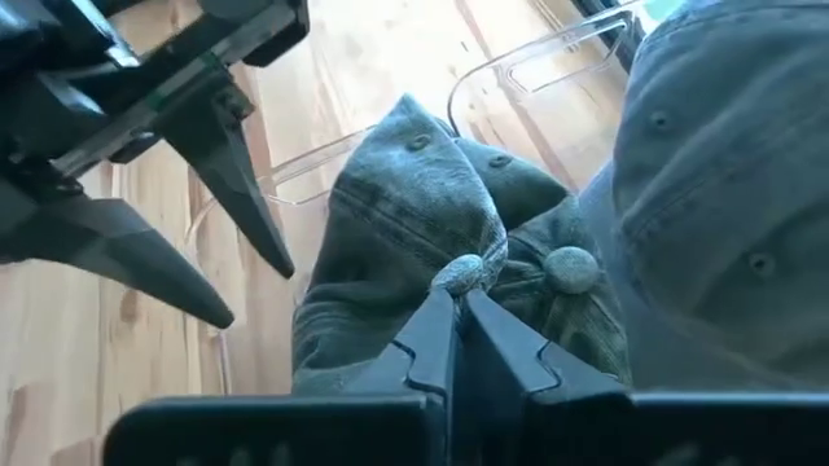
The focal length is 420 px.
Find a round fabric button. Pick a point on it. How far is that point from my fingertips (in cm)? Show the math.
Where the fingertips would meet: at (461, 304), depth ~ 10.9 cm
Round fabric button: at (571, 266), depth ~ 13.4 cm
Ahead = object depth - fingertip depth = 13.4 - 10.9 = 2.5 cm
Right of the fingertips ~ 3.8 cm
Down from the fingertips ~ -0.8 cm
Total distance = sqrt(ahead**2 + right**2 + down**2) = sqrt(2.5**2 + 3.8**2 + (-0.8)**2) = 4.6 cm
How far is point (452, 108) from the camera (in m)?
0.375
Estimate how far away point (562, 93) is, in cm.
35.3
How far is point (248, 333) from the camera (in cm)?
33.1
